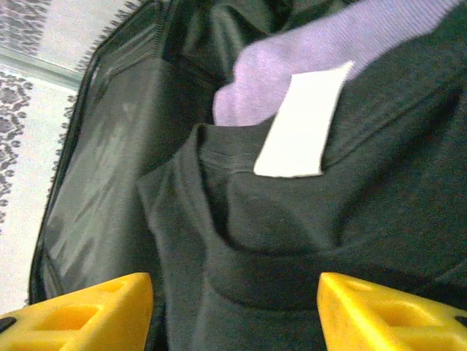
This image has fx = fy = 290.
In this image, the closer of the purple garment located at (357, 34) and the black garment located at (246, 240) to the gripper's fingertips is the black garment.
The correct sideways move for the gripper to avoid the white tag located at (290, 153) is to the left.
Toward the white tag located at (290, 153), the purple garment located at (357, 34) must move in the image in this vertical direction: down.
